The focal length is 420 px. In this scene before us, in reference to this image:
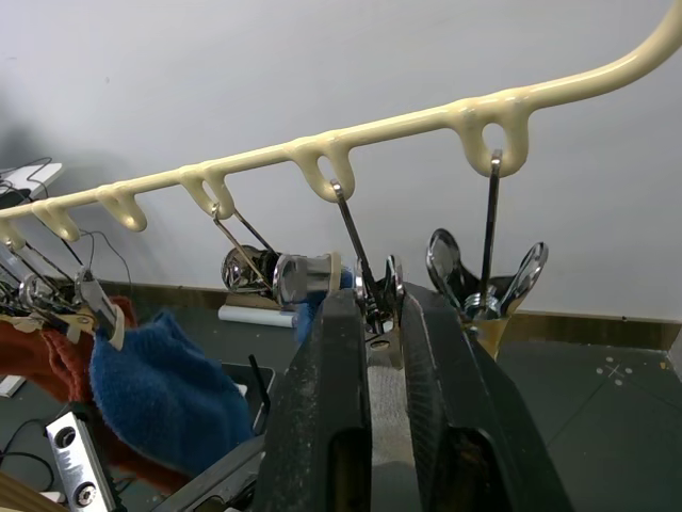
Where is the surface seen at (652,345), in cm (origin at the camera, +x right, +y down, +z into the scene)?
(74.3, 21.8, 97.6)

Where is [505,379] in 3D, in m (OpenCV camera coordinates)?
(0.028, 0.021, 0.069)

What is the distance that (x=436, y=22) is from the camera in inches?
27.07

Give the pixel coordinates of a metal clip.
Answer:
[369,289]

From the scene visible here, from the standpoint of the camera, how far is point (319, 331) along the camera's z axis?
0.078 meters

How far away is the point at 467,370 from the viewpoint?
6.9 cm

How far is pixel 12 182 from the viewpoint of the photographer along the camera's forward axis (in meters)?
0.948

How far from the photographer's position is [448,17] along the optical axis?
67.9cm

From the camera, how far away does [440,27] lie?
69.0cm

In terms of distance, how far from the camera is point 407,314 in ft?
0.310

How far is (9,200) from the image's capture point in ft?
2.927
